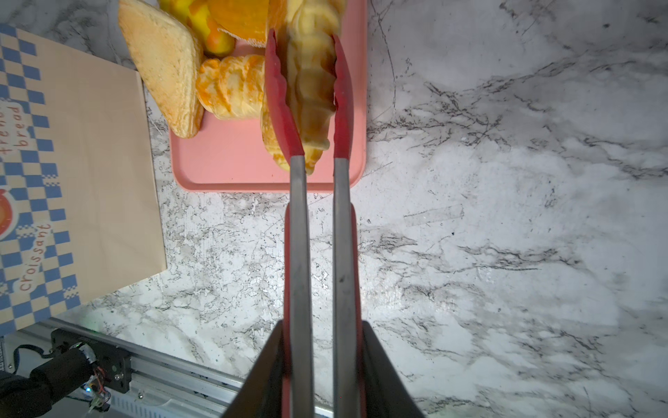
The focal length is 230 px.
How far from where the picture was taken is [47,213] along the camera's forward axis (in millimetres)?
252

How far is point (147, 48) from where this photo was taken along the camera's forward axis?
0.268 meters

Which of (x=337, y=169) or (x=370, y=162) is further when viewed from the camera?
(x=370, y=162)

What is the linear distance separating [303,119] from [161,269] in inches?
14.14

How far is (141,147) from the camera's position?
34.3cm

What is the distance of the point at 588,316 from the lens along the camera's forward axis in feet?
0.710

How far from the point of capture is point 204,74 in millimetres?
260

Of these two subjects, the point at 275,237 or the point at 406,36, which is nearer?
the point at 406,36

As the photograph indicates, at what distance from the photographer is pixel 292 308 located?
0.295ft

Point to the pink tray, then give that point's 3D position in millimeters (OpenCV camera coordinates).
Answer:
(224, 163), at (-133, -47, 312)

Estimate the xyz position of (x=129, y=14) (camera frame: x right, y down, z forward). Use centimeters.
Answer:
(-21.8, -19.6, 26.1)

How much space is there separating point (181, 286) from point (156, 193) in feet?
0.457

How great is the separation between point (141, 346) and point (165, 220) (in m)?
0.220

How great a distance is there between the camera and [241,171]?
0.306m

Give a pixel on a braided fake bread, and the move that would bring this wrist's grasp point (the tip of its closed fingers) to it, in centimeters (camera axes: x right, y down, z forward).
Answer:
(311, 90), offset (-0.6, -10.9, 3.7)

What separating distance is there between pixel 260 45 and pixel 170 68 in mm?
108

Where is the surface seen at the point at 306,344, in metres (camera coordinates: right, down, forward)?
(-0.006, 0.048, 0.084)

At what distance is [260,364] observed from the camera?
0.070 m

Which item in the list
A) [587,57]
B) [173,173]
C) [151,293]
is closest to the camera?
[587,57]
